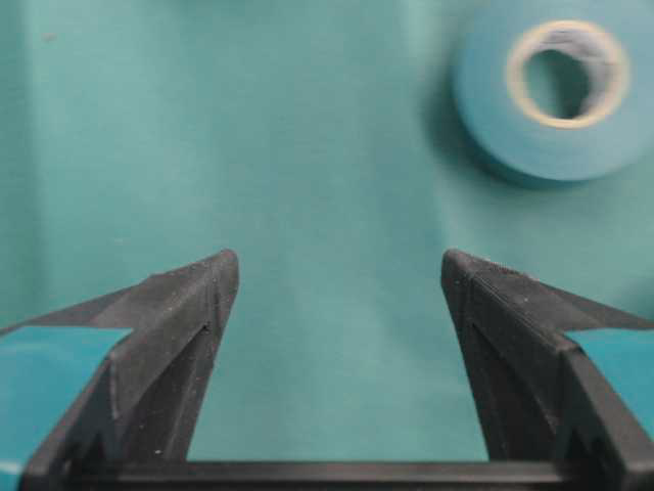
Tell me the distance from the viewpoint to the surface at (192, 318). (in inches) 5.4 in
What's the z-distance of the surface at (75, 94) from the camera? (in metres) 0.237 m
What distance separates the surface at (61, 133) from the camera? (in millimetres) 236 mm
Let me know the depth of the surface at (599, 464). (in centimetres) 8.2 cm
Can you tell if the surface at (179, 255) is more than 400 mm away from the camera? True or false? false
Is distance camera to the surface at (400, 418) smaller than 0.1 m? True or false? false
